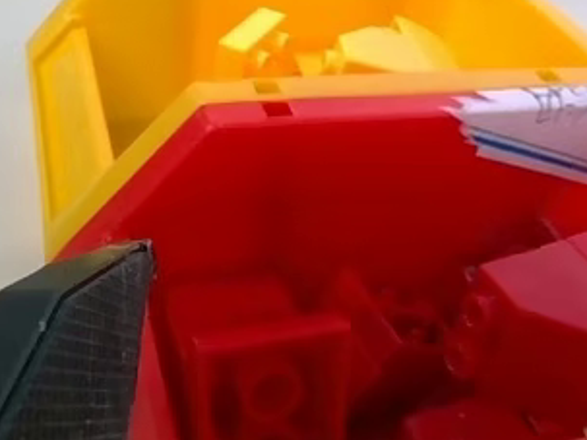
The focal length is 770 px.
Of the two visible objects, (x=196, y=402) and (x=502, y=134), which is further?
(x=502, y=134)

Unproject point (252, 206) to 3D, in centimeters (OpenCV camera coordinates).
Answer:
(-1.0, -0.3, 19.1)

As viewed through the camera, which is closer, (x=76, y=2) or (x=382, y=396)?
(x=382, y=396)

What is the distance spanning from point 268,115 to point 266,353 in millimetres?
60

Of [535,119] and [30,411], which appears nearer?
[30,411]

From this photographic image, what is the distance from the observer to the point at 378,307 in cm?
19.4

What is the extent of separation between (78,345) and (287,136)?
0.112 m

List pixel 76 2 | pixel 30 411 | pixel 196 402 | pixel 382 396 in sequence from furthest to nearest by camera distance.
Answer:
pixel 76 2
pixel 382 396
pixel 196 402
pixel 30 411

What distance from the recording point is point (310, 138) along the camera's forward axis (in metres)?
0.185

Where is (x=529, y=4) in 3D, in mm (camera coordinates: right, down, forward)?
(83, -76, 266)

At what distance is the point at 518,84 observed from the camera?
0.214 metres

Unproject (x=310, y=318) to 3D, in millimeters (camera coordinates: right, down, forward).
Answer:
(4, 20, 158)

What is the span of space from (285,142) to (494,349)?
69 mm

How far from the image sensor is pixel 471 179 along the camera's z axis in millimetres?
211

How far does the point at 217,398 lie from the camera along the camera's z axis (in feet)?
0.503

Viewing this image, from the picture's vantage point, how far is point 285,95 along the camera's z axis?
189mm

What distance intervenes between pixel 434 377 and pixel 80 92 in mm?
136

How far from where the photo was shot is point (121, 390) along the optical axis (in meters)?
0.089

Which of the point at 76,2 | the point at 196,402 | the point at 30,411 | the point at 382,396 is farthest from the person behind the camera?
the point at 76,2

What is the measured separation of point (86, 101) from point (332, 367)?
123mm

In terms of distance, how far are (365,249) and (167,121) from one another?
2.54 inches

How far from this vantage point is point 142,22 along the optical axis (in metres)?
0.268

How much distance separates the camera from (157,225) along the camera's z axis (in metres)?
0.184
